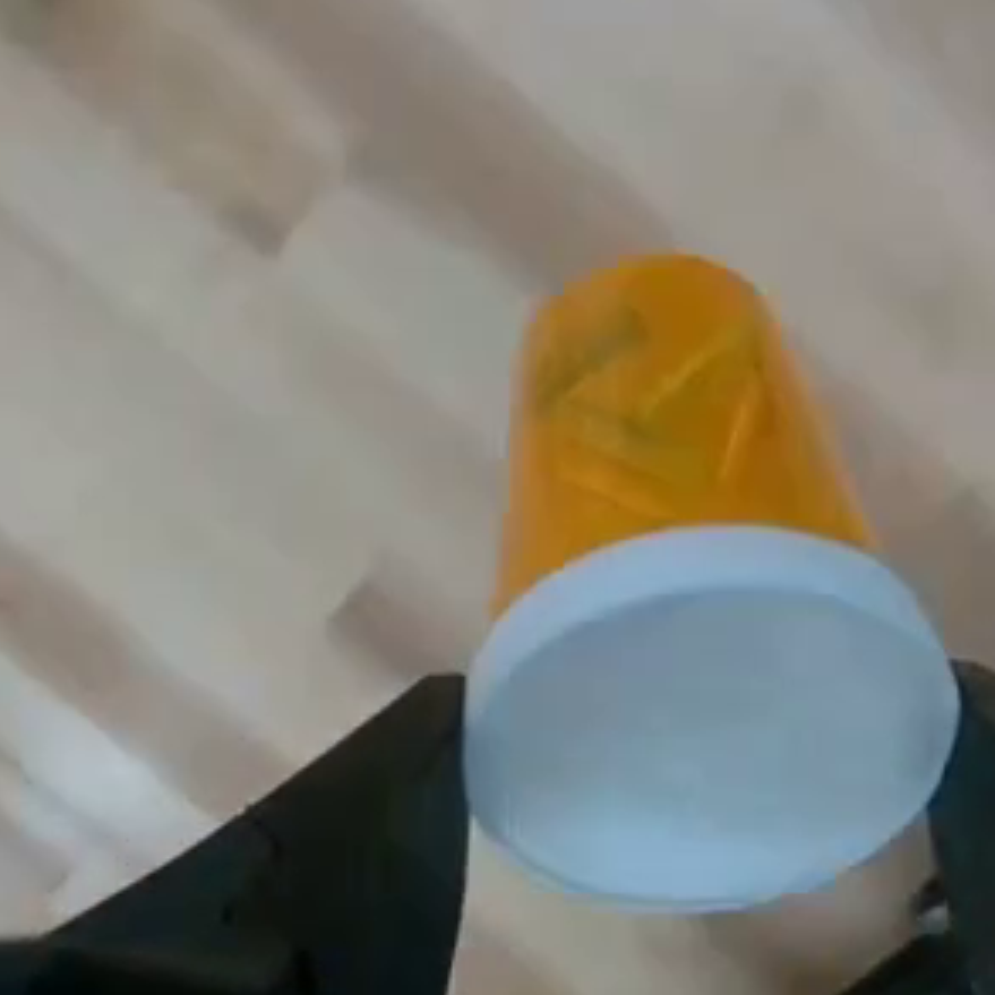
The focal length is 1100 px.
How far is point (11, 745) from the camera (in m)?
0.40
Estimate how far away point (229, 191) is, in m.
0.32
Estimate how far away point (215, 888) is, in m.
0.06
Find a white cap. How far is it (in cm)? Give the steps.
Position in the image: (711, 684)
Edge pixels: (466, 718), (955, 718)
Size in the image = 955 − 466 = 489 px
Physical size ≈ 4.2 cm
Distance from the camera = focal length × physical size / size in the image = 1100 × 4.2 / 489 = 9.4 cm
